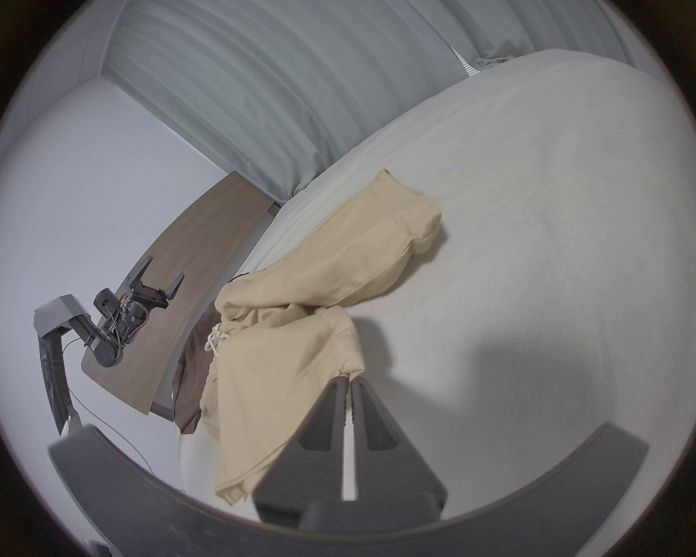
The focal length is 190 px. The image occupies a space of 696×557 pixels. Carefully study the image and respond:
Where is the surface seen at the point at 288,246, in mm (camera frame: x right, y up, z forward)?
(-151, 83, 460)

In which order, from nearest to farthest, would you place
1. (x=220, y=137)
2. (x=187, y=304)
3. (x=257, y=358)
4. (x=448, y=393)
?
(x=448, y=393) → (x=257, y=358) → (x=187, y=304) → (x=220, y=137)

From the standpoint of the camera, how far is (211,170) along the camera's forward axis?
1.073 metres

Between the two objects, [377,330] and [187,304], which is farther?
[187,304]

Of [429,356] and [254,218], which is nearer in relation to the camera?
[429,356]

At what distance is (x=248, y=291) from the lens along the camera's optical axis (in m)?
0.200

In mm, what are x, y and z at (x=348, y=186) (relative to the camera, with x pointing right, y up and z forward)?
(2, 219, 417)

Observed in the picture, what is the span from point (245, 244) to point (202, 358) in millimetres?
894

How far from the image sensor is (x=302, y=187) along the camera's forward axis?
1.188m

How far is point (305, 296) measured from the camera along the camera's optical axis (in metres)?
0.154

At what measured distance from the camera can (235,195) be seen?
1.091 m

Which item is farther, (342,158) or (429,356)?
(342,158)

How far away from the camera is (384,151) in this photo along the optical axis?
41.4 cm

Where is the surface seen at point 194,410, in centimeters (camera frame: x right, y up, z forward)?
(-32.7, -28.2, 27.9)

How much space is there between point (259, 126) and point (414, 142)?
1.109 m

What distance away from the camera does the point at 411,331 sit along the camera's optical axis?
0.359 feet

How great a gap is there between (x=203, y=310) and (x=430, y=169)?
3.481ft

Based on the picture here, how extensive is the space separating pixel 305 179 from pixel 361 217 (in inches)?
43.99

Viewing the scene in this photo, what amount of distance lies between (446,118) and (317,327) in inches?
17.94

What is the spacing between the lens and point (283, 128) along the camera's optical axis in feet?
2.922

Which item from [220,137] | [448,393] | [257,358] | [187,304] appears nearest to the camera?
[448,393]

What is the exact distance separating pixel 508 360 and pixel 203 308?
1.097 m

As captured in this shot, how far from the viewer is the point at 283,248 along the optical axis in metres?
0.480
